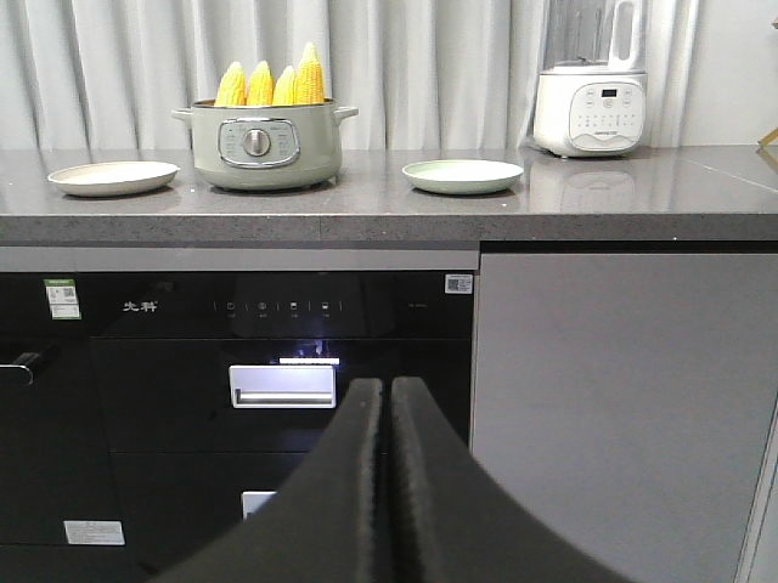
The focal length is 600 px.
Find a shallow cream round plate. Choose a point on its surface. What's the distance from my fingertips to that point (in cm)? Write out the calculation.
Where the fingertips would meet: pixel (390, 424), depth ≈ 12.0 cm
Shallow cream round plate: pixel (484, 181), depth ≈ 90.5 cm
Ahead = object depth - fingertip depth = 90.5 - 12.0 = 78.5 cm
Right of the fingertips ≈ 14.2 cm
Down from the fingertips ≈ -16.9 cm
Distance = sqrt(ahead^2 + right^2 + down^2) = sqrt(78.5^2 + 14.2^2 + (-16.9)^2) = 81.5 cm
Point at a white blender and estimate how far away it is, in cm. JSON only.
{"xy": [590, 108], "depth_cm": 119.0}
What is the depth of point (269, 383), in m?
0.949
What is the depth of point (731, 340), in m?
0.896
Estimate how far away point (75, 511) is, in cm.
104.1
